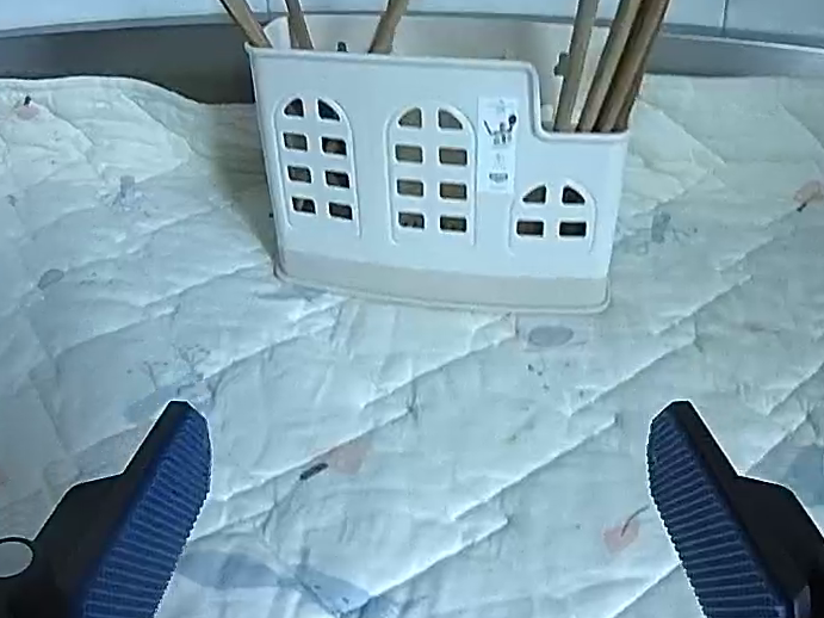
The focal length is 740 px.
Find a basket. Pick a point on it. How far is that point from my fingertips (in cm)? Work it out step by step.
Where the fingertips would meet: pixel (429, 425), depth ≈ 12.9 cm
Basket: pixel (415, 168), depth ≈ 36.4 cm
Forward = object depth − fingertip depth = 36.4 − 12.9 = 23.5 cm
Right of the fingertips ≈ -0.5 cm
Down from the fingertips ≈ -6.4 cm
Distance = √(forward² + right² + down²) = √(23.5² + (-0.5)² + (-6.4)²) = 24.4 cm
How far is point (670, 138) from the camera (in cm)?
48.2
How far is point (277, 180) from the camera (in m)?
0.394
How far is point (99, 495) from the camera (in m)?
0.088
